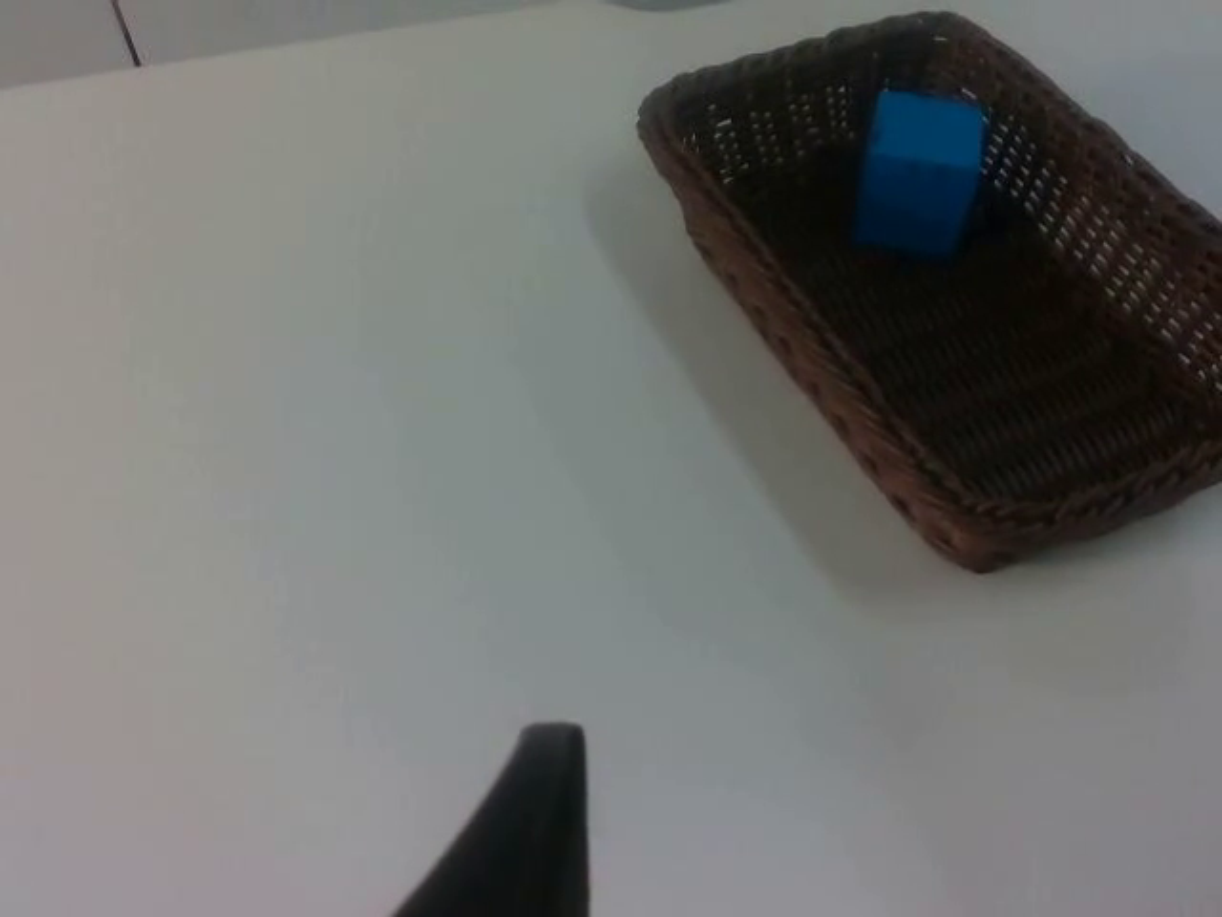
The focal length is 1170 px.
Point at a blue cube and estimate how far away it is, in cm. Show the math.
Position in the image: (925, 172)
Opposite edges: (906, 252), (935, 96)
Size in pixels = √((935 - 906)² + (252 - 96)²) = 159 px
Real size ≈ 7.1 cm
Depth = focal length · real size / size in pixels = 1170 · 7.1 / 159 = 52.2 cm
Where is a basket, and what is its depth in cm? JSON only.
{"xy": [804, 377], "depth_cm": 51.2}
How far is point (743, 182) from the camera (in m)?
0.585
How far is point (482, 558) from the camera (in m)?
0.473
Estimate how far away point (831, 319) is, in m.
0.538
